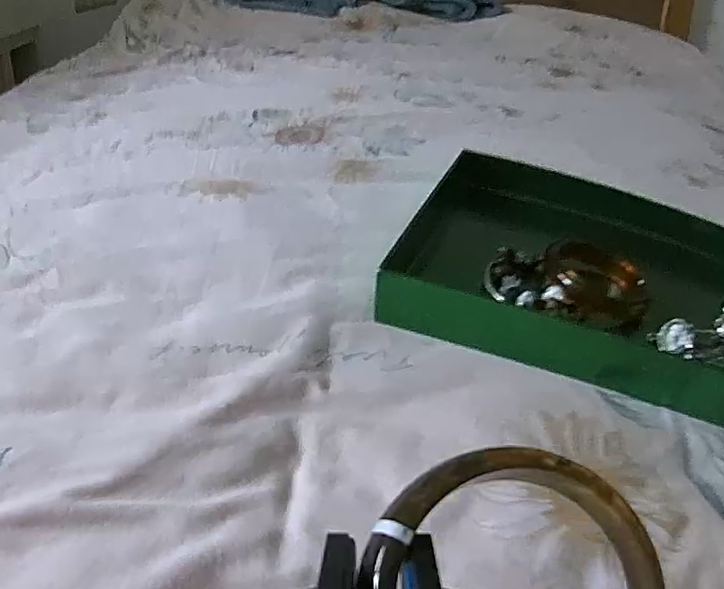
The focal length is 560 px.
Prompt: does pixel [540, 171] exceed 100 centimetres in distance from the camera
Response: no

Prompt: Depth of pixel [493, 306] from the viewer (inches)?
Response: around 11.0 inches

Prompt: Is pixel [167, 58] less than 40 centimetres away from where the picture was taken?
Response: no

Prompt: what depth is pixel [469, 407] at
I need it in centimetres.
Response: around 25.8 centimetres

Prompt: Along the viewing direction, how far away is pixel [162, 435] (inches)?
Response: around 9.4 inches

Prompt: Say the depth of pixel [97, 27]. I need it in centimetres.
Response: around 170.2 centimetres

